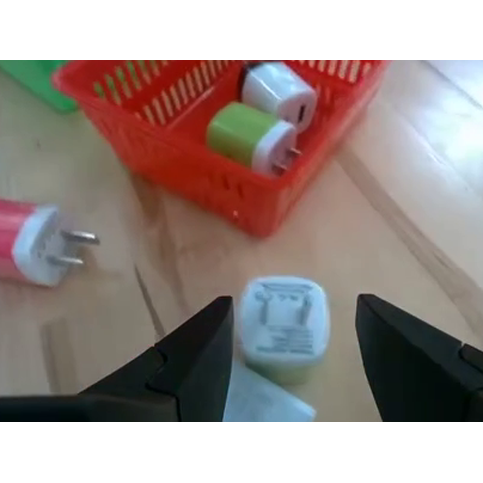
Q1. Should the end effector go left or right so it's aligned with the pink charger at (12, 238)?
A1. left

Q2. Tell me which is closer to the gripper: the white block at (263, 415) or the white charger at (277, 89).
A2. white block

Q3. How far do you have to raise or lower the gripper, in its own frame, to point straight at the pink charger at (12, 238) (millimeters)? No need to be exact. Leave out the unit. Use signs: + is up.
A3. +8

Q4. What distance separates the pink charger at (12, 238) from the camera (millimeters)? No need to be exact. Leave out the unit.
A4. 151

